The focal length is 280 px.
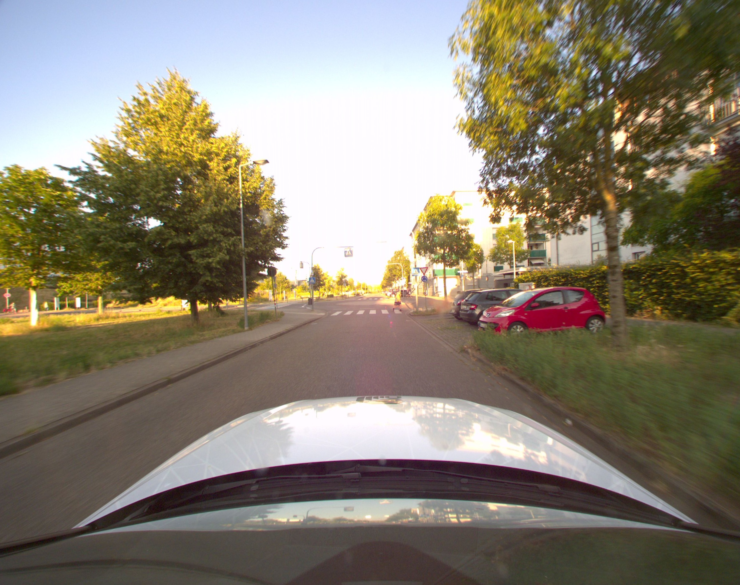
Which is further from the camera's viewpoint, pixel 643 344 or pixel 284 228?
pixel 284 228

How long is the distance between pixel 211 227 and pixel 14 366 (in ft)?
21.5

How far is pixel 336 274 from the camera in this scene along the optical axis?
58023 millimetres

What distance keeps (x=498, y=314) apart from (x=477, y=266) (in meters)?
37.2

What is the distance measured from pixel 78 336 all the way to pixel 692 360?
1970cm

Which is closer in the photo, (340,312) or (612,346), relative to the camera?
(612,346)

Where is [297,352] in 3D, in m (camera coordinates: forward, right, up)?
(7.56, -2.12, -1.65)

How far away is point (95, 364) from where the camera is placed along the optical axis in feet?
19.7

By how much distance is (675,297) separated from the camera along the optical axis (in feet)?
29.8

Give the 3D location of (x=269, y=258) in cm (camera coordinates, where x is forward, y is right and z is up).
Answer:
(1506, -575, 171)

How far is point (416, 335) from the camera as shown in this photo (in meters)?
9.91

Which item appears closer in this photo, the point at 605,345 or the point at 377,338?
the point at 605,345

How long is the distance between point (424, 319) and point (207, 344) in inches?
401

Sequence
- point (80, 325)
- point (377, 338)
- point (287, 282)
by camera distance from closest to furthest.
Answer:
1. point (377, 338)
2. point (80, 325)
3. point (287, 282)

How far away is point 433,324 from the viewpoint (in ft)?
42.3

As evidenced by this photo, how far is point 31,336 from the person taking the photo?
11.9 m

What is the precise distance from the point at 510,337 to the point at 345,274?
53863 millimetres

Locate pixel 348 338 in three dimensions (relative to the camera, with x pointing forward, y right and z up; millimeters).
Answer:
(9638, -936, -1626)

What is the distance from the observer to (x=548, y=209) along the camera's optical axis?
616 cm

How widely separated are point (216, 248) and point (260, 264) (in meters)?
3.44

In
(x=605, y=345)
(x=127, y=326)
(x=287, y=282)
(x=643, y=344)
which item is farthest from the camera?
(x=287, y=282)

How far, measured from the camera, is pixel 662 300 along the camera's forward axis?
31.7 ft

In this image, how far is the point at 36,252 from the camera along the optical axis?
581 inches
